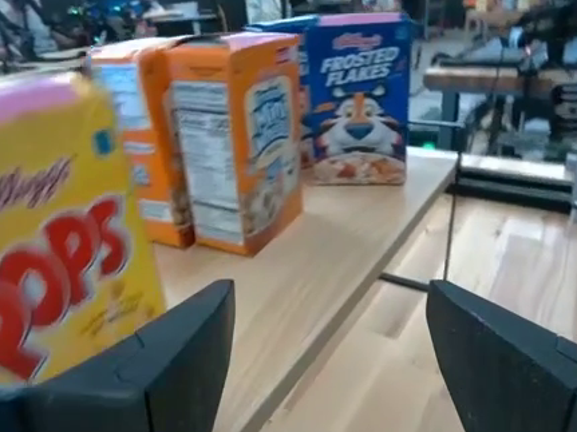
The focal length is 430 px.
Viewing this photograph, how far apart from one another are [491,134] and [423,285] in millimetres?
2376

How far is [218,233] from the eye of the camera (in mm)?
268

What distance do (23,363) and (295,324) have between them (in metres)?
0.120

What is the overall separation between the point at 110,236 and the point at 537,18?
163.7cm

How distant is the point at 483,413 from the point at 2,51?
13.607ft

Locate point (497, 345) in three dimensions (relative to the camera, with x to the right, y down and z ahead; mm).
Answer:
(36, 23, 74)

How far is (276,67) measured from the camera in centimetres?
24.9

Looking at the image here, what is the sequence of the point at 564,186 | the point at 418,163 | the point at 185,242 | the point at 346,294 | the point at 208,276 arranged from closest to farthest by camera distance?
the point at 346,294
the point at 208,276
the point at 185,242
the point at 418,163
the point at 564,186

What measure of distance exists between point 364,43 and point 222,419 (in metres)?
0.254

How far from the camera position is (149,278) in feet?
0.518

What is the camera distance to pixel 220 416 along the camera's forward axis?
0.166 meters

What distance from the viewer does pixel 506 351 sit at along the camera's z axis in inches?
2.80

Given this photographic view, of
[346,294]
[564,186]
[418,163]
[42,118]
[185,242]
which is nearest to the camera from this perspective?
[42,118]

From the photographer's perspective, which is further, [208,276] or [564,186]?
[564,186]

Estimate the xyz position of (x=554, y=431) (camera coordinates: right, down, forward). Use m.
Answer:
(0.038, 0.031, 0.060)

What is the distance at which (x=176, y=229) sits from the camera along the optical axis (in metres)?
0.272

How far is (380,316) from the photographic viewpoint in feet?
1.403

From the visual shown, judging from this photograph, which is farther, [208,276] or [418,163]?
[418,163]

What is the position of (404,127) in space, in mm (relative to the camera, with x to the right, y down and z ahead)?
(87, -66, 325)

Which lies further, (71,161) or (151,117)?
(151,117)

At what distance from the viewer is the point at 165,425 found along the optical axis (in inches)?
2.54

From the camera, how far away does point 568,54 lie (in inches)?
62.36
